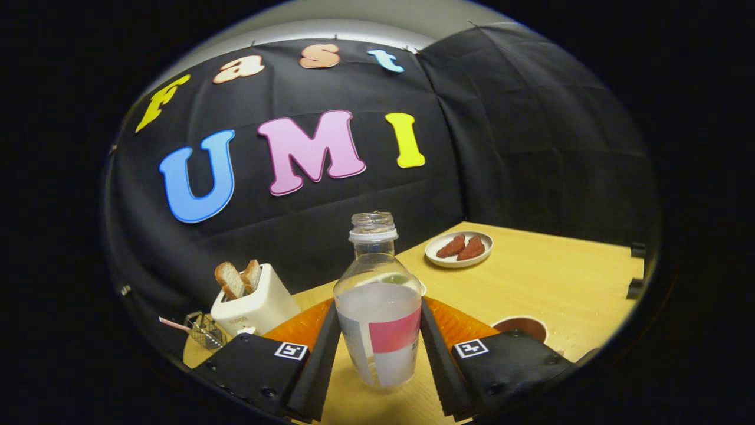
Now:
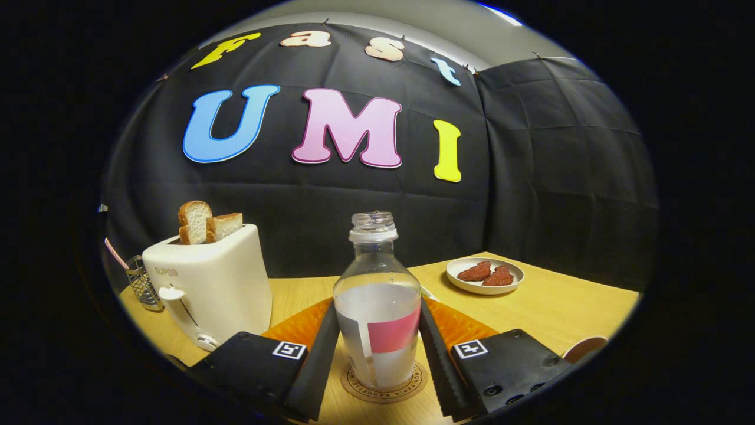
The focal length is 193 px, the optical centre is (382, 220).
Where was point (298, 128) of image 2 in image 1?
[265, 166]
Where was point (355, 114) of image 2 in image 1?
[311, 136]
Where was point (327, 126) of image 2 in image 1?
[290, 156]
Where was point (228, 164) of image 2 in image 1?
[219, 216]
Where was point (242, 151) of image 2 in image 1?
[227, 202]
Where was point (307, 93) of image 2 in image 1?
[260, 129]
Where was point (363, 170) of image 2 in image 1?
[335, 183]
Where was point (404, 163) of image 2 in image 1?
[369, 165]
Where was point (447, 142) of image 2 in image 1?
[403, 132]
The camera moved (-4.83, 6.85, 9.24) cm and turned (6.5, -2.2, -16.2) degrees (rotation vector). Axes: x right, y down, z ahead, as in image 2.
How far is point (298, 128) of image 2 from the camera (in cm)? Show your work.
In image 1: (265, 166)
Lens distortion: too large to triangulate
Depth ≈ 46.3 cm
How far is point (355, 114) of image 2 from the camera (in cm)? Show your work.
In image 1: (311, 136)
Lens distortion: too large to triangulate
Depth ≈ 54.4 cm
